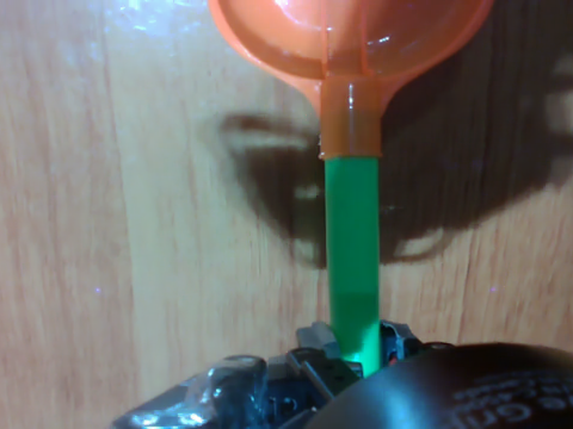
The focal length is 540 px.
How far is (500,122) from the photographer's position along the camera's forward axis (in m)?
0.257

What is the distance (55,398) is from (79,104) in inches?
7.23

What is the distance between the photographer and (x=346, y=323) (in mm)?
169

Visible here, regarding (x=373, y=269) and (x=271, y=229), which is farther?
(x=271, y=229)

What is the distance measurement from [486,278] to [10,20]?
10.32 inches

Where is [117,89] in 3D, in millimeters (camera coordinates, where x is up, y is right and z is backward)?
(56, -75, -238)

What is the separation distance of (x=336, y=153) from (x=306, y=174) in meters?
0.096

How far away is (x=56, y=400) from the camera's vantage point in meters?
0.319

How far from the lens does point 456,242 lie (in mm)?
286

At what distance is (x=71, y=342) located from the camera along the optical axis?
299 mm

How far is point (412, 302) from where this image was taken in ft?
0.989

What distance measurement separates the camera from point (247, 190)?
0.867 feet

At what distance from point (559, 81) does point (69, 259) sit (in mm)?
249

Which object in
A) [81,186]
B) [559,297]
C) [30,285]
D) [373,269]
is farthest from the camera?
[559,297]

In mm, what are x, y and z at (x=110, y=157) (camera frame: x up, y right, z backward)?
(27, -83, -252)

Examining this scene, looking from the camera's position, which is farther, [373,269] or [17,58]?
[17,58]

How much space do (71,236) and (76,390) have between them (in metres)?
0.105

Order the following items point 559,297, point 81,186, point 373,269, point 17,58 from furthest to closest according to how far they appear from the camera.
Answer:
point 559,297
point 81,186
point 17,58
point 373,269

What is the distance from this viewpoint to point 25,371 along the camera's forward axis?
306 millimetres

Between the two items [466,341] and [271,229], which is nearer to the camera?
[271,229]

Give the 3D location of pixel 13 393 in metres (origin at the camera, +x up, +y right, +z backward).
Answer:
(-0.107, -0.162, -0.314)

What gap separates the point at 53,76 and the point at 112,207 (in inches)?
2.63

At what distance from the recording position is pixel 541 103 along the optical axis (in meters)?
0.254
